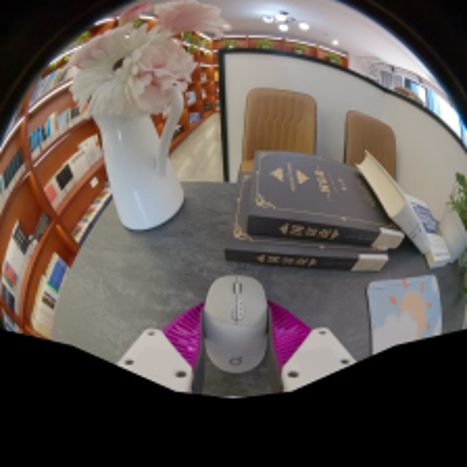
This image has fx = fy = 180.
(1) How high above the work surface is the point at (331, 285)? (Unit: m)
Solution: 0.000 metres
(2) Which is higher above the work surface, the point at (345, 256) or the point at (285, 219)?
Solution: the point at (285, 219)
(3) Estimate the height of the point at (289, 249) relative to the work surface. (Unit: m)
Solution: 0.032 metres
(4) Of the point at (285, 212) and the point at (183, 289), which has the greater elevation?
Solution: the point at (285, 212)
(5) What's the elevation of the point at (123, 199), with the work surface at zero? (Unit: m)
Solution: 0.061 metres
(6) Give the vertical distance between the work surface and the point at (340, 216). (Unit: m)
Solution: 0.065 metres
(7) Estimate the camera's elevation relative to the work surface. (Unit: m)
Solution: 0.201 metres
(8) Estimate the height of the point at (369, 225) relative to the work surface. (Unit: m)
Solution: 0.063 metres
